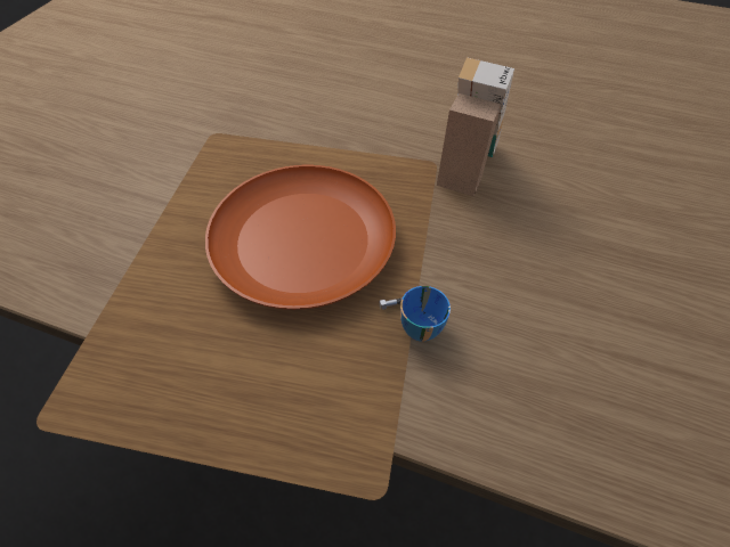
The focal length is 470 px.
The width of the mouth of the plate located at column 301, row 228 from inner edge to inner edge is 0.199 m.
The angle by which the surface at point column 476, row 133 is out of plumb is 0 deg.
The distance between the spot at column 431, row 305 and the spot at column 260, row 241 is 0.202 m.
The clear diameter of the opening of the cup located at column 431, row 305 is 0.043 m.
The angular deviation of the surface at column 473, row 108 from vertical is 90 deg.
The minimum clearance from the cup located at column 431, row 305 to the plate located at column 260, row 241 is 0.041 m.
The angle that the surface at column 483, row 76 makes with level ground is 24 deg.
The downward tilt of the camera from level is 54 deg.
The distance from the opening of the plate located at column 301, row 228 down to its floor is 0.019 m.
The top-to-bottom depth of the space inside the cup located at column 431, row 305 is 0.035 m.
